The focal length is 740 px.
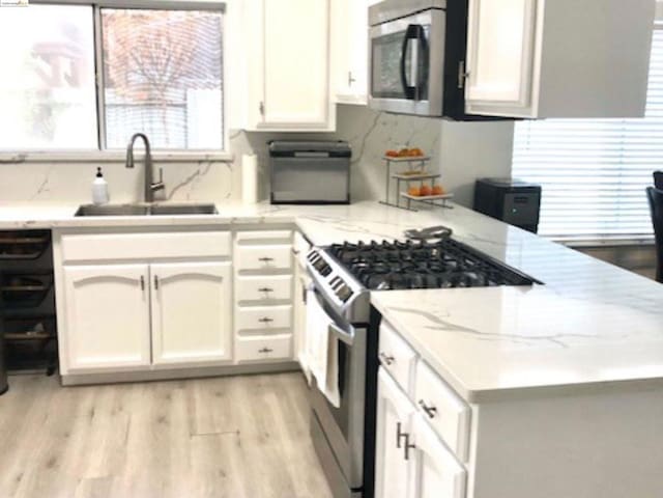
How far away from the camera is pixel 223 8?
4.09 meters

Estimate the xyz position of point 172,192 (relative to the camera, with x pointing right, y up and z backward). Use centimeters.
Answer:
(-90, 32, -421)

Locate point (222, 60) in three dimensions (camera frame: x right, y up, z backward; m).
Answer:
(-0.62, 1.06, -4.18)

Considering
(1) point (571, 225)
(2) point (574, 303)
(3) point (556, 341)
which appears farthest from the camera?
(1) point (571, 225)

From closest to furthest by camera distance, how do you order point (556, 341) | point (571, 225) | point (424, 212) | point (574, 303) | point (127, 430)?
point (556, 341) < point (574, 303) < point (127, 430) < point (424, 212) < point (571, 225)

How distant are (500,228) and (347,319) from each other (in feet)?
4.65

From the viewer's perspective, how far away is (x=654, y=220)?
3.81 m

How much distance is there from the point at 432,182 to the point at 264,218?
1.08 m

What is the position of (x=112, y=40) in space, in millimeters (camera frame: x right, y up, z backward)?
(-1196, 1133, -4051)

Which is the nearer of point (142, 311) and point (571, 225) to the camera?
point (142, 311)

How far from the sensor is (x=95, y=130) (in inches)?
162

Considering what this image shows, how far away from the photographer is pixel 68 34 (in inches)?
158

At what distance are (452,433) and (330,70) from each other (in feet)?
8.62

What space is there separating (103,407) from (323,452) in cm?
123

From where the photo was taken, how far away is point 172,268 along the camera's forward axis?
368 centimetres

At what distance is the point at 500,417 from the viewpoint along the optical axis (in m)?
1.64

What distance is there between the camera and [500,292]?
2354 millimetres

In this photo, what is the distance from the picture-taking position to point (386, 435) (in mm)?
2262

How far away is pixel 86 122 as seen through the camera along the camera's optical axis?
411 centimetres

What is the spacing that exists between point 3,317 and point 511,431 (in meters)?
2.96

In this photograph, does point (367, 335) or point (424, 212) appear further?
point (424, 212)

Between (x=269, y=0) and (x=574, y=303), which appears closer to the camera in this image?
(x=574, y=303)

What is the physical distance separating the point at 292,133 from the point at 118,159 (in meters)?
0.98
